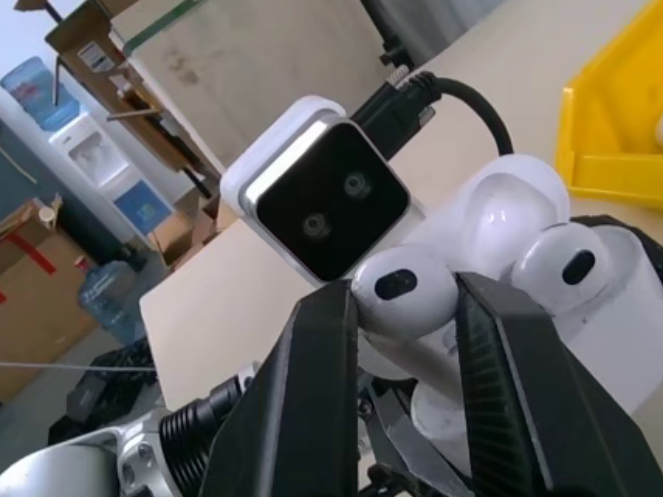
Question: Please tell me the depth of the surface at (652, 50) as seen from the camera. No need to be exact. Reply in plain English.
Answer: Roughly 15 inches.

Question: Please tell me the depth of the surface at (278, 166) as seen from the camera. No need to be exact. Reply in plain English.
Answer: Roughly 7 inches.

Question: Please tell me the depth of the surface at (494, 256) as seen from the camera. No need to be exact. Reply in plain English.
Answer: Roughly 5 inches.

